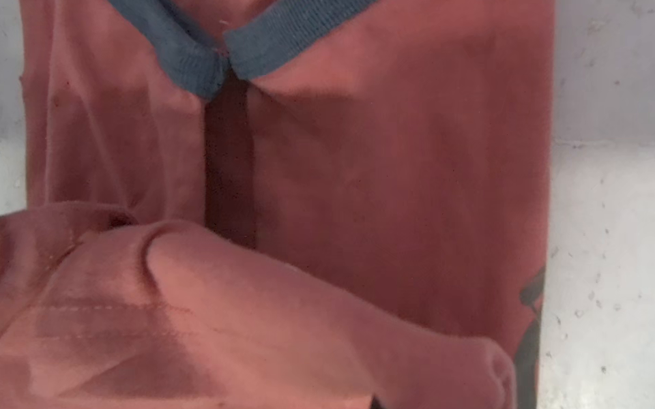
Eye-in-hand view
### From the camera's point of view, which is nearer: the spot at pixel (154, 96) or the hem located at (106, 309)?
the hem located at (106, 309)

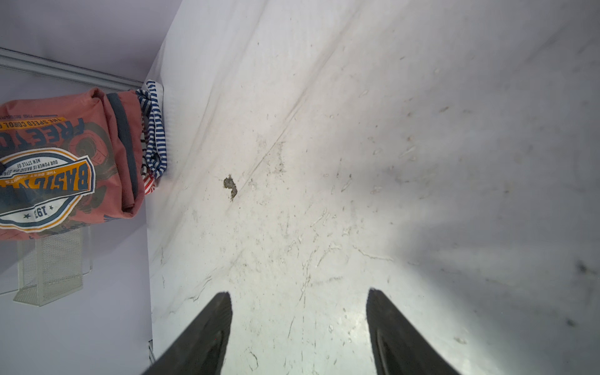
### From the camera's point of view, which is nearer: the spot at pixel (61, 196) or the striped tops located at (156, 129)?
the spot at pixel (61, 196)

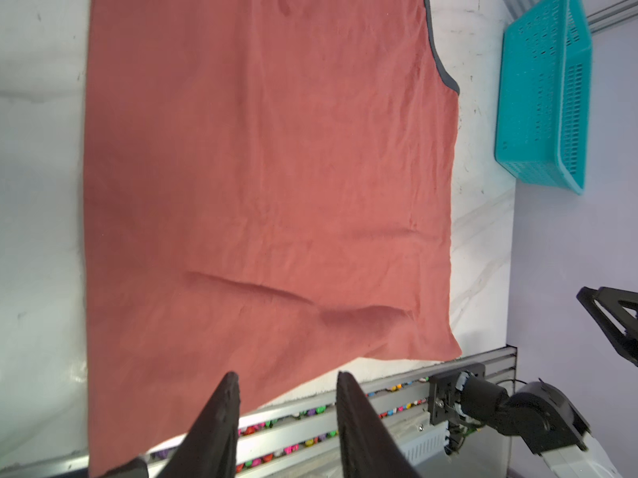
### From the camera's point of view, which is nearer: the spot at pixel (269, 425) or the hem located at (330, 365)?
the spot at pixel (269, 425)

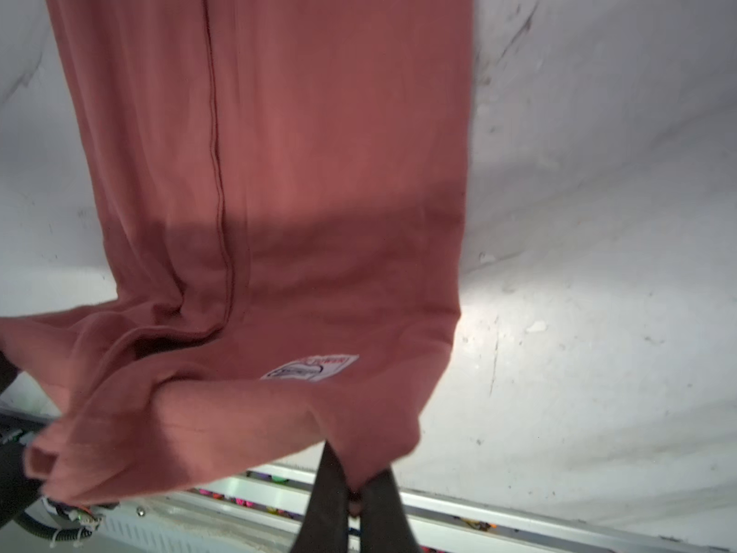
### From the camera's point of view, which is nearer: the spot at pixel (97, 520) or the spot at pixel (40, 376)?
the spot at pixel (40, 376)

